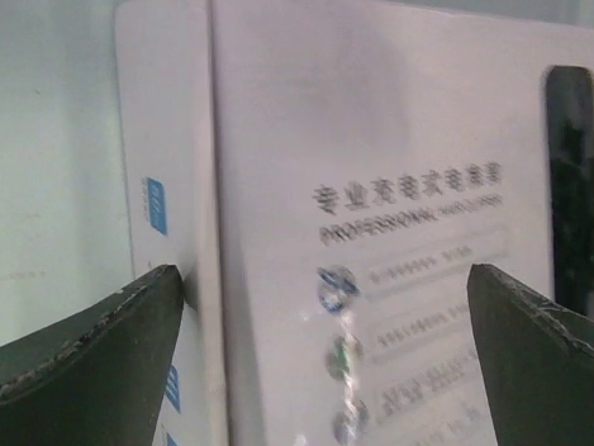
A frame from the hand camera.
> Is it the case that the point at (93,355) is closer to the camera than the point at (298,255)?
yes
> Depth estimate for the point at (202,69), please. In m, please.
Estimated at 0.130 m.
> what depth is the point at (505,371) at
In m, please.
Its depth is about 0.117 m.
